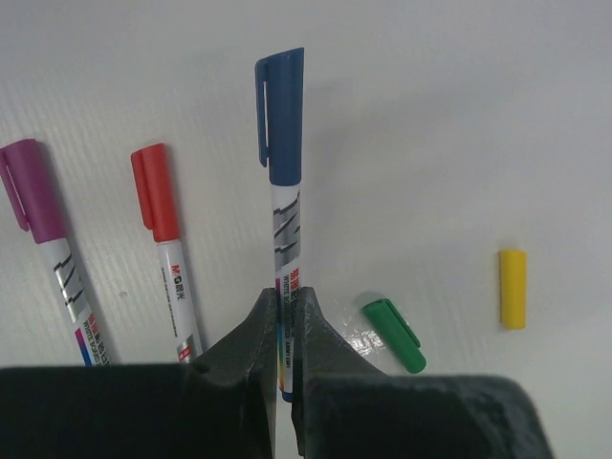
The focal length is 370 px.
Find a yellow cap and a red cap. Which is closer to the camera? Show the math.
Yellow cap: pixel (513, 260), depth ≈ 18.8 cm
Red cap: pixel (149, 162), depth ≈ 15.2 cm
Depths: 15.2 < 18.8
Closer: red cap
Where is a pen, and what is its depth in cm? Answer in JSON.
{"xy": [24, 171], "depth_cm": 14.3}
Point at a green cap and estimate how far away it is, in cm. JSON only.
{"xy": [389, 324], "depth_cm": 17.6}
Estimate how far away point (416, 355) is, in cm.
18.0
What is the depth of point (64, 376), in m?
0.034
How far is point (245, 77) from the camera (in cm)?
16.7
